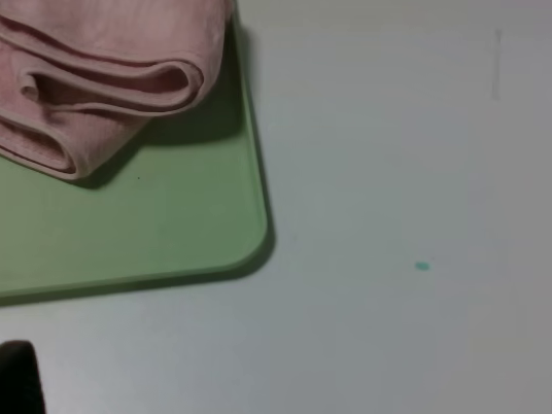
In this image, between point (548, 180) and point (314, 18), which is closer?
point (548, 180)

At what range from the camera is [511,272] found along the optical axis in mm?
409

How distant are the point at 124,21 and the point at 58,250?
0.17 metres

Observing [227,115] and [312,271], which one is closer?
[312,271]

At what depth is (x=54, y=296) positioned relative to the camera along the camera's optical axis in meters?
0.39

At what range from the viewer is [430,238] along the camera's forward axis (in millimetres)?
423

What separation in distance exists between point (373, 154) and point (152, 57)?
172 mm

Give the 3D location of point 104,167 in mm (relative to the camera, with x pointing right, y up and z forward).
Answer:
(-124, 29, 453)

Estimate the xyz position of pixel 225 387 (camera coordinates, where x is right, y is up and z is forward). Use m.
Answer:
(-0.029, -0.104, 0.360)

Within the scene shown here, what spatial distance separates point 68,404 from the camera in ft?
1.16

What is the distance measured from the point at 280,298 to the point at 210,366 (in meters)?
0.06

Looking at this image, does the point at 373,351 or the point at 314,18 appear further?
the point at 314,18

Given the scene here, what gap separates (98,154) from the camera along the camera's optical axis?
1.426 feet

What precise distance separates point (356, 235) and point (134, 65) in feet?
0.63

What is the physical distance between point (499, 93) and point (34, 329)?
15.12 inches

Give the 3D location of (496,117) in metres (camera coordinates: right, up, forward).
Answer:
(0.170, 0.068, 0.489)

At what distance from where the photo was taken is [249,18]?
55.6 centimetres

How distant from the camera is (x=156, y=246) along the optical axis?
1.356ft

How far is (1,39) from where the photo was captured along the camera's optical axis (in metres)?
0.45

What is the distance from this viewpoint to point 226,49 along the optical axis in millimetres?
526

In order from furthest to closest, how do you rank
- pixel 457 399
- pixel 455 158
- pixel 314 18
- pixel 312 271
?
1. pixel 314 18
2. pixel 455 158
3. pixel 312 271
4. pixel 457 399

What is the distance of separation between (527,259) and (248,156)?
0.20 m

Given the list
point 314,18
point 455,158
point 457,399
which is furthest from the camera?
point 314,18
